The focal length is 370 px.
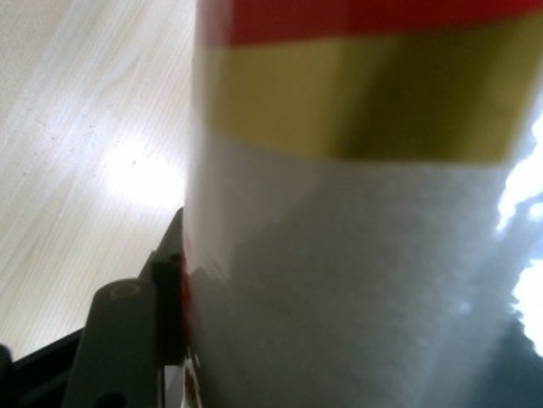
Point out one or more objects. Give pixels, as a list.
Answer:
- bag (365, 255)

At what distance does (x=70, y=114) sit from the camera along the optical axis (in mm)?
206

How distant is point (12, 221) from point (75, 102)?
0.246ft

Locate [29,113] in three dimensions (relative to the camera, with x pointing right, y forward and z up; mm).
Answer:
(-120, 176, 45)

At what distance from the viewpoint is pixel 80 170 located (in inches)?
9.33

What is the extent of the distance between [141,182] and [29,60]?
175 millimetres

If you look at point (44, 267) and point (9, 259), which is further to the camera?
point (44, 267)

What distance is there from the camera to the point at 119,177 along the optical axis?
0.291 meters

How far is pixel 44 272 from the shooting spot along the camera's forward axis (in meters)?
0.239

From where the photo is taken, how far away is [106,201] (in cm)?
28.3

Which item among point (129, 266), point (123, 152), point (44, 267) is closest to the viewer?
point (44, 267)

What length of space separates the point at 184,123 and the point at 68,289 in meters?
0.191

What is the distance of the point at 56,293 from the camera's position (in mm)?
264

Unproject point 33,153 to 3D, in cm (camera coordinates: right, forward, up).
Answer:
(-12.7, 18.9, 2.7)

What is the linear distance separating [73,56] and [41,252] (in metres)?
0.123

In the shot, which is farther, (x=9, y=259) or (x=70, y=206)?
(x=70, y=206)

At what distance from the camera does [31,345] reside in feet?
0.840

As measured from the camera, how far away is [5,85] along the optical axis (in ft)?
0.517
